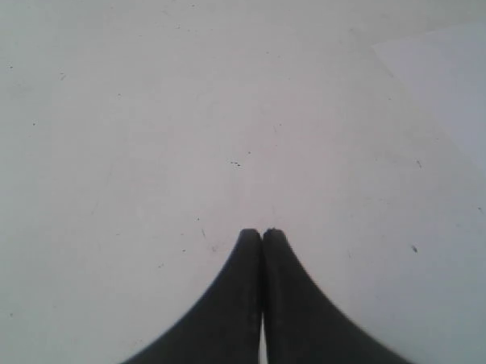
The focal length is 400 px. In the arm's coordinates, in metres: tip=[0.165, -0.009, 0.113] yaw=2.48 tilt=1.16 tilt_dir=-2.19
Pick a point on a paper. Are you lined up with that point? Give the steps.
Paper: at (459, 82)
Going straight down, the gripper lands: below the picture
Gap right in the picture ≈ 0.165 m
Gap up in the picture ≈ 0.227 m
Picture right, in the arm's axes = (cos(yaw), sin(yaw)) = (cos(2.48), sin(2.48)) = (-0.789, 0.614)
Picture up, in the arm's axes = (-sin(yaw), cos(yaw)) = (-0.614, -0.789)
Move = gap right × picture right + gap up × picture up = 0.165 × (-0.789, 0.614) + 0.227 × (-0.614, -0.789) = (-0.270, -0.078) m
Target = tip + move = (0.165, -0.009) + (-0.270, -0.078) = (-0.105, -0.087) m
Distance to move = √((-0.270)² + (-0.078)²) = 0.281 m
Lined up (within 0.02 m)? 0.281 ≥ 0.02, so no
